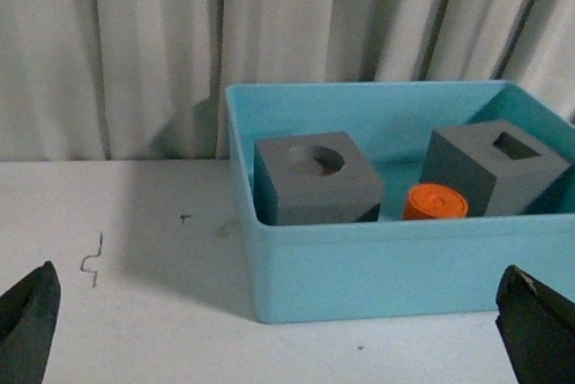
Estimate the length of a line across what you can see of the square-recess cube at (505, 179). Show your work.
True span ≈ 12.9 cm
Endpoints: (432, 133), (551, 207)
Apparent span = √((551 - 432)² + (207 - 133)²) = 140 px
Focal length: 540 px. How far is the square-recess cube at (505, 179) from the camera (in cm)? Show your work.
Distance from the camera = focal length · true span / apparent span = 540 · 12.9 / 140 = 49.8 cm
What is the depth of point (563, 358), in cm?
8.3
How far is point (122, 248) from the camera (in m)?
0.497
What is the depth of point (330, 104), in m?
0.562
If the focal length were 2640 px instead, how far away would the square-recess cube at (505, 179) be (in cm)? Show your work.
Distance from the camera = focal length · true span / apparent span = 2640 · 12.9 / 140 = 243.3 cm
